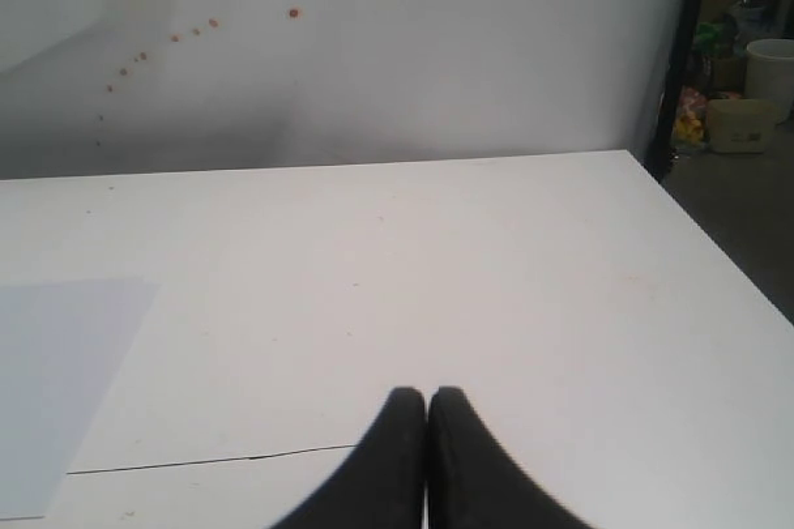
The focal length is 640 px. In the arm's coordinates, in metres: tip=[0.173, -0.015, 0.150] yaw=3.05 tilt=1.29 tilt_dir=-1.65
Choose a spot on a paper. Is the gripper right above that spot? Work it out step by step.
Paper: at (68, 333)
Going straight down, the gripper lands: below the picture
Gap right in the picture: about -0.239 m
Gap up in the picture: about 0.260 m
Picture right, in the arm's axes = (cos(yaw), sin(yaw)) = (cos(3.05), sin(3.05)) = (-0.996, 0.091)
Picture up, in the arm's axes = (-sin(yaw), cos(yaw)) = (-0.091, -0.996)
Move = gap right * picture right + gap up * picture up = -0.239 * (-0.996, 0.091) + 0.260 * (-0.091, -0.996) = (0.214, -0.281) m
New position = tip + move = (0.173, -0.015) + (0.214, -0.281) = (0.387, -0.296) m
Length of the move = sqrt(0.214^2 + (-0.281)^2) = 0.353 m
Lined up (within 0.02 m)? 0.353 >= 0.02, so no
